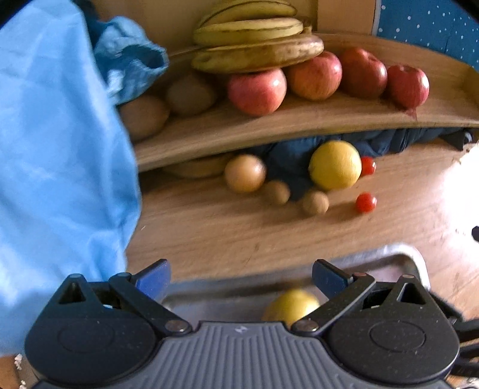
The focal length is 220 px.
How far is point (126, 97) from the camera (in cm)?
19.3
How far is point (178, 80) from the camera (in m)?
0.209
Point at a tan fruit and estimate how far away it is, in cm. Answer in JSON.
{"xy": [283, 51], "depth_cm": 15.8}
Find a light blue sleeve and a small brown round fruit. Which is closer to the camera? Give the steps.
Light blue sleeve: at (70, 197), depth: about 16.8 cm
Small brown round fruit: at (245, 173), depth: about 23.8 cm
Comparison: 16.8 < 23.8
Answer: light blue sleeve
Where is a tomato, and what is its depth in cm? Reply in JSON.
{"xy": [366, 201], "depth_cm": 21.5}
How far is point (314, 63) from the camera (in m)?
0.186
